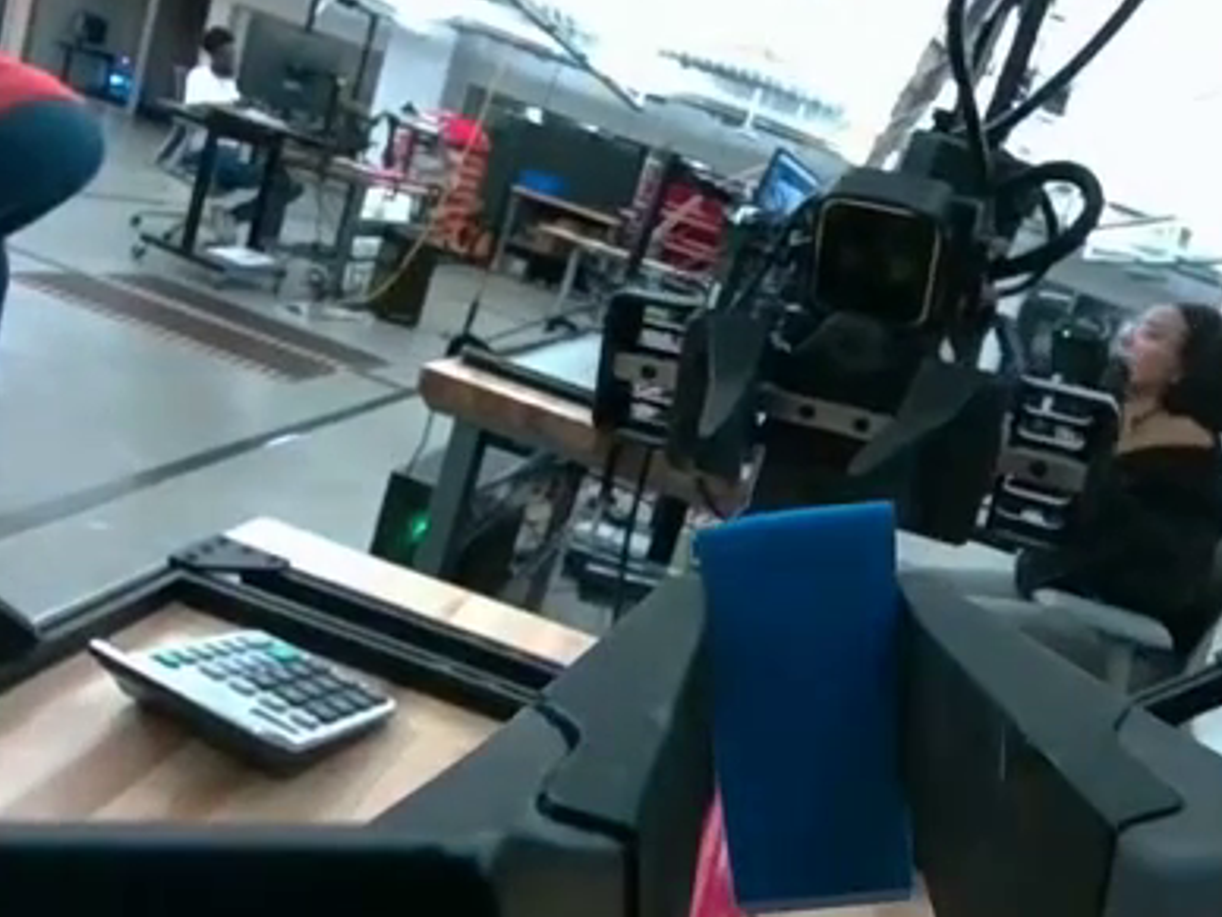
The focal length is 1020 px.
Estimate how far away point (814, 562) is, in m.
0.10
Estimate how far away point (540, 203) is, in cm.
540.2
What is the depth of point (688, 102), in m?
5.20
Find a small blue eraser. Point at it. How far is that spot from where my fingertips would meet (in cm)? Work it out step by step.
Where the fingertips would meet: at (815, 627), depth: about 11.0 cm
Small blue eraser: at (801, 603), depth: about 9.9 cm
Ahead = object depth - fingertip depth = 9.9 - 11.0 = -1.1 cm
Right of the fingertips: about -0.2 cm
Down from the fingertips: about -0.4 cm
Straight-line distance = sqrt(ahead^2 + right^2 + down^2) = sqrt((-1.1)^2 + (-0.2)^2 + (-0.4)^2) = 1.2 cm
